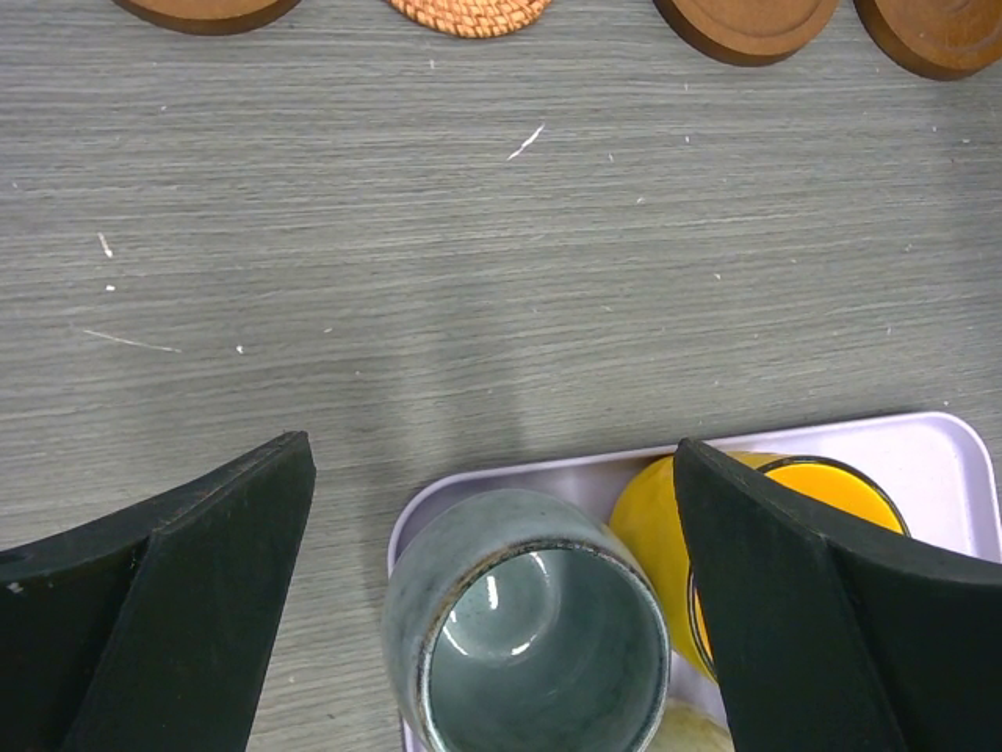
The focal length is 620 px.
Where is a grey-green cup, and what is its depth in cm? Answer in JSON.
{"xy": [526, 633], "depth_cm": 26.0}
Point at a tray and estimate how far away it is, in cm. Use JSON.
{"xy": [927, 458], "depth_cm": 31.7}
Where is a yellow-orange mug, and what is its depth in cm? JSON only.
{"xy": [645, 524], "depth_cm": 23.7}
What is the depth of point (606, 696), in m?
0.21
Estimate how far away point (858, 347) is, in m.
0.32
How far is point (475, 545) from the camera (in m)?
0.19
